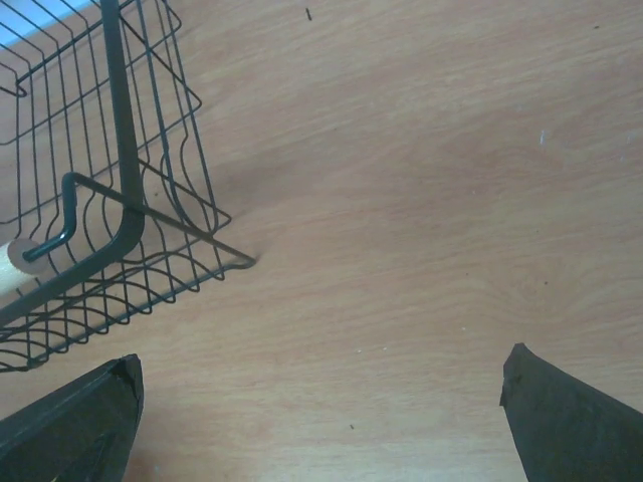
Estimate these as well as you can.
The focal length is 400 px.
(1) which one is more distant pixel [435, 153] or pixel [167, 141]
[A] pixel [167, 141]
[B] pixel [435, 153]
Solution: [A]
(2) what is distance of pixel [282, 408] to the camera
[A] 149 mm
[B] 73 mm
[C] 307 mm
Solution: [C]
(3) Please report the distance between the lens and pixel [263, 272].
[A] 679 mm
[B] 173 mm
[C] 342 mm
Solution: [C]
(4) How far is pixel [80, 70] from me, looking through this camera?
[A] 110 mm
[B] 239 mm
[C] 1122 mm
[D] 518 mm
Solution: [D]
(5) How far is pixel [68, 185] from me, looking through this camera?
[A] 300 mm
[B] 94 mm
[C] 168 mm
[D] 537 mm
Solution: [C]
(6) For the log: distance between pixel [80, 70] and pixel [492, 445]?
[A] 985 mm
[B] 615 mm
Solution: [B]
